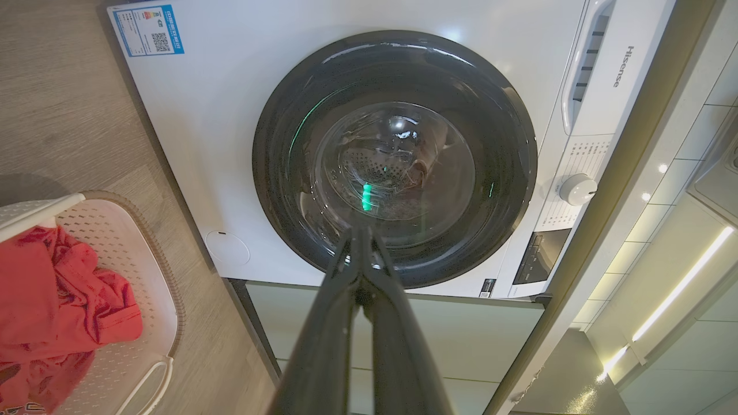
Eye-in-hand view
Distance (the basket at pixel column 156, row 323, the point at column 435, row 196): 52 centimeters.
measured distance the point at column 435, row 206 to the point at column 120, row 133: 59 centimeters.
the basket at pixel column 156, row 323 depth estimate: 44 centimeters.
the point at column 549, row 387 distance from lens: 125 centimeters.
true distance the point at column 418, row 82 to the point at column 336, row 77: 12 centimeters.
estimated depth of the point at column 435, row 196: 53 centimeters.
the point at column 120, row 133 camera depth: 49 centimeters.
